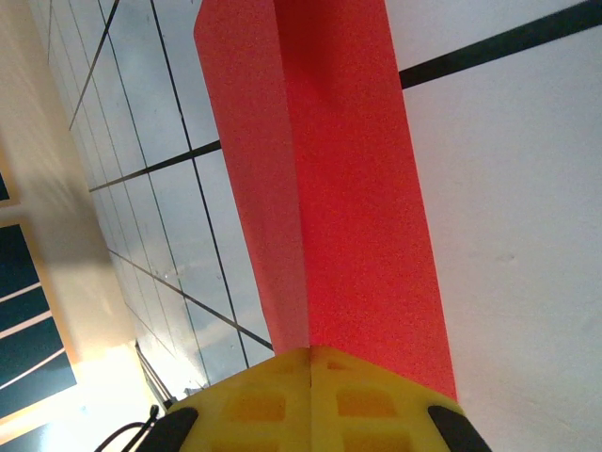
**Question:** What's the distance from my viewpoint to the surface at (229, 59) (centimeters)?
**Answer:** Close to 13.1 cm.

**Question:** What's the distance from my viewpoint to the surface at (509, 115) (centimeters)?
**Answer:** Close to 6.7 cm.

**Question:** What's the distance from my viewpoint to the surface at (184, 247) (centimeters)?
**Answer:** Close to 25.5 cm.

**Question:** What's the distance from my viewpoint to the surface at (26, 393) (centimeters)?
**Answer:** Close to 63.2 cm.

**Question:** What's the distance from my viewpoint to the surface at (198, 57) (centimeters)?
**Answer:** Close to 15.7 cm.

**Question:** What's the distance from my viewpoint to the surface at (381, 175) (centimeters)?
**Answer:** Close to 9.0 cm.

